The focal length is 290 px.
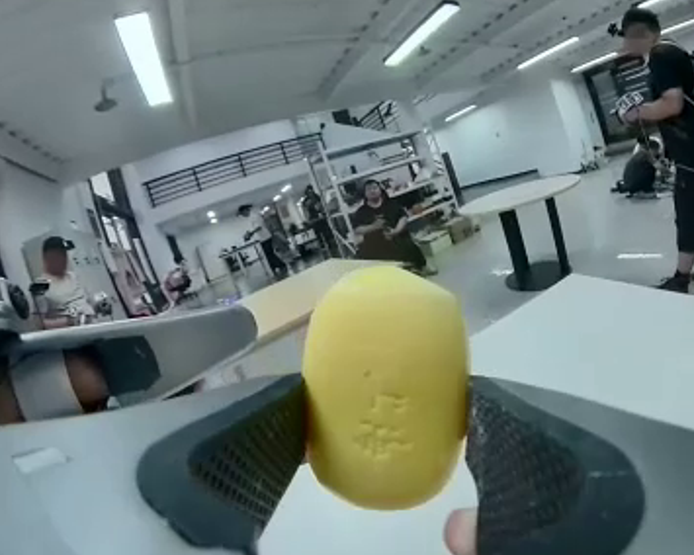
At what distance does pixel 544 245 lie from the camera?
90.92 inches

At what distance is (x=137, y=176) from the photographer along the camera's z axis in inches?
174.66

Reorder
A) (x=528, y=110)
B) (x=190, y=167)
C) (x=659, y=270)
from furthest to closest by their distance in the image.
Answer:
(x=190, y=167) → (x=528, y=110) → (x=659, y=270)

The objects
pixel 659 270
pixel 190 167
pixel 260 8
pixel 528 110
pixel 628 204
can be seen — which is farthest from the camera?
pixel 190 167

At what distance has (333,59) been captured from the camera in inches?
110.21

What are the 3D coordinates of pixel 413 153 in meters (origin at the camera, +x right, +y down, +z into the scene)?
(0.893, -1.707, 3.722)

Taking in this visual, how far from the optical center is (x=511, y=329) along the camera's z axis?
21.17 inches

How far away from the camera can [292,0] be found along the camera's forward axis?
165.8 cm

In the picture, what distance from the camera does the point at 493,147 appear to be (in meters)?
3.924

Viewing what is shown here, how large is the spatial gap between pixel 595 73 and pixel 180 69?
587.8cm

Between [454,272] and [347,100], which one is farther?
[347,100]

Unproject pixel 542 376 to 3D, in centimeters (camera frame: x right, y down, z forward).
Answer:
(29.9, 16.4, 39.5)

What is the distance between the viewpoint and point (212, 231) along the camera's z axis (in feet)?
16.363

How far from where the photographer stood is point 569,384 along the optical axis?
0.352 meters

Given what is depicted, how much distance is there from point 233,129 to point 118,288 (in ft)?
7.725

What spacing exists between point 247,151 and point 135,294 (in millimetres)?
2770

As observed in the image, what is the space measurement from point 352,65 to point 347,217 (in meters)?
1.775

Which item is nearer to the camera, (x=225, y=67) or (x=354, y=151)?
(x=225, y=67)

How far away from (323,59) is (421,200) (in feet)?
7.264

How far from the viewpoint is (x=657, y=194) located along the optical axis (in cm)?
203.2

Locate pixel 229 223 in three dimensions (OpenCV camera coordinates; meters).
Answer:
(-2.069, -0.903, 5.007)

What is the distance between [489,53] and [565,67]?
4.953ft
